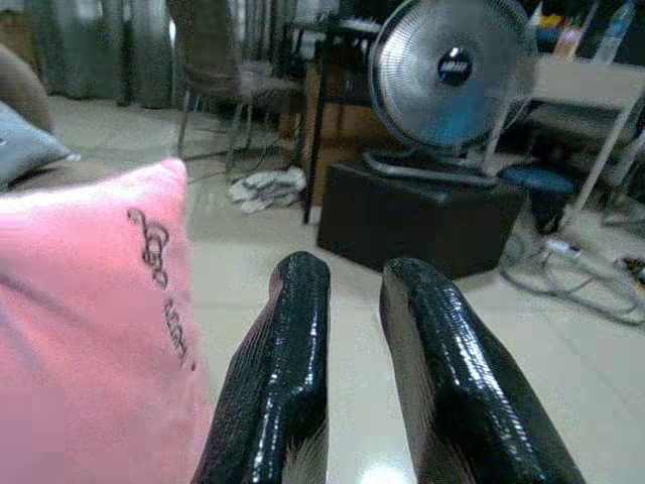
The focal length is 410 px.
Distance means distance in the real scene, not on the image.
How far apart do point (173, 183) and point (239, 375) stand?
1.082 feet

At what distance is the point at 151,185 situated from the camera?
34.1 cm

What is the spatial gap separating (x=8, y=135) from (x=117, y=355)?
54.8 centimetres

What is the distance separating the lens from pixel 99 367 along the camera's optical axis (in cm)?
28.4

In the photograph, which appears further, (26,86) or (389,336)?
(26,86)

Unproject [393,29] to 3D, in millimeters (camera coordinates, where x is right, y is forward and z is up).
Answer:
(187, 1111, 566)

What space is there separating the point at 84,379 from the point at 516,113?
117.8 cm

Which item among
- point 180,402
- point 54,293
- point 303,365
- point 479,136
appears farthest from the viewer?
point 479,136

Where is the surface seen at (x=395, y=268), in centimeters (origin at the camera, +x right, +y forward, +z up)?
(1.6, 9.1, -0.7)

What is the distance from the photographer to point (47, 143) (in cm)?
72.0

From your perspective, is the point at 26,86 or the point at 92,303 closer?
the point at 92,303

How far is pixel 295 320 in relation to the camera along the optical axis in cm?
6.7

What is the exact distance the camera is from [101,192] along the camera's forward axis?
0.309 m

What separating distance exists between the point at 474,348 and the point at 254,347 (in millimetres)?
34

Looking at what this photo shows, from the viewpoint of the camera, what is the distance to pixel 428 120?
1127mm

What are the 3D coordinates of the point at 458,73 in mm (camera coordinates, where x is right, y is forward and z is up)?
(353, 1078, 434)

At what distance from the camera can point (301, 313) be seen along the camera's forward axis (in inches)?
2.68

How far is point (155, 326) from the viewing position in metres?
0.321

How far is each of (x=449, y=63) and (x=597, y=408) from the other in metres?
0.902

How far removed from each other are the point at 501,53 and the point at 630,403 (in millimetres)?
905

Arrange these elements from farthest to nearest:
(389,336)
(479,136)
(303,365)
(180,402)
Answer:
1. (479,136)
2. (180,402)
3. (389,336)
4. (303,365)

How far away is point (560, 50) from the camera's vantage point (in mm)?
1345

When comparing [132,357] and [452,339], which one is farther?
[132,357]
